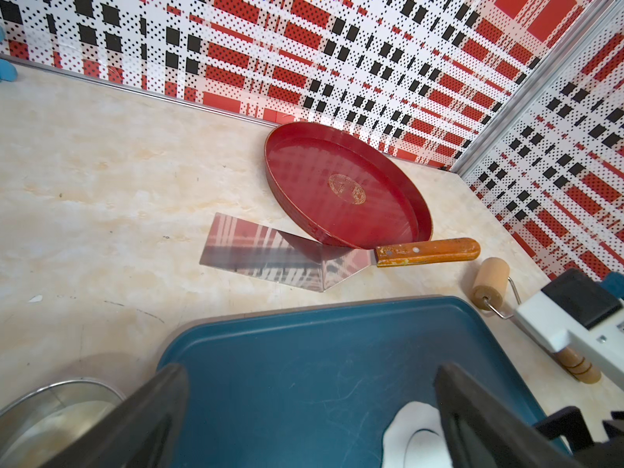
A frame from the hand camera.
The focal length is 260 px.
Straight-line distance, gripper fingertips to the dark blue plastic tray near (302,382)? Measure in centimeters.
13.7 centimeters.
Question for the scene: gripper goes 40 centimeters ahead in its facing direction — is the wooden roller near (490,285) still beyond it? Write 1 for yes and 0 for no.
0
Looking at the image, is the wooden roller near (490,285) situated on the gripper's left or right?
Right, no doubt.
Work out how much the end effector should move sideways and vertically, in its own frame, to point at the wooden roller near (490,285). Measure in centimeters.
You'd move 25.6 centimeters right and 14.3 centimeters down.
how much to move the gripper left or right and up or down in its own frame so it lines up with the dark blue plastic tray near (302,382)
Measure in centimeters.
Go 0.4 centimeters left and 11.3 centimeters down.
